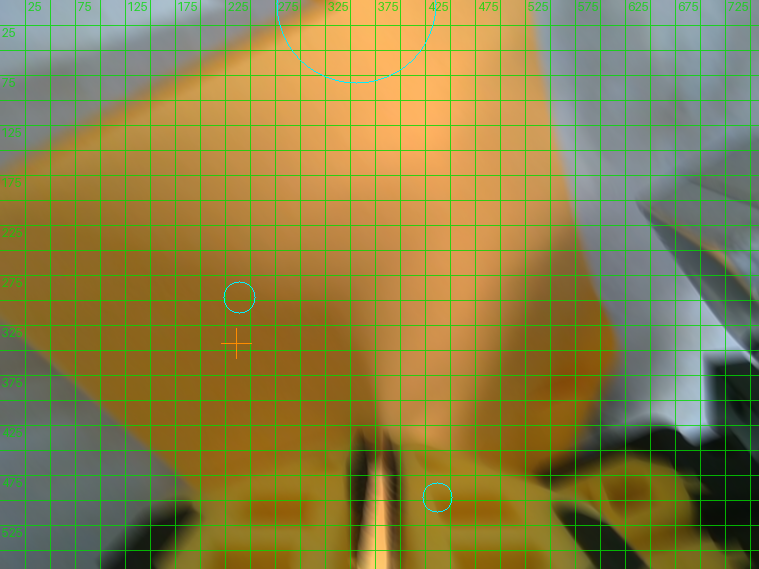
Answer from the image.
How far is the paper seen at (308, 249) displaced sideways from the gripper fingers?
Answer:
Left by 1.1 centimetres.
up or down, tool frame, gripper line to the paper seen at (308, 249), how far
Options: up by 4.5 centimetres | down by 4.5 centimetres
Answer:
up by 4.5 centimetres
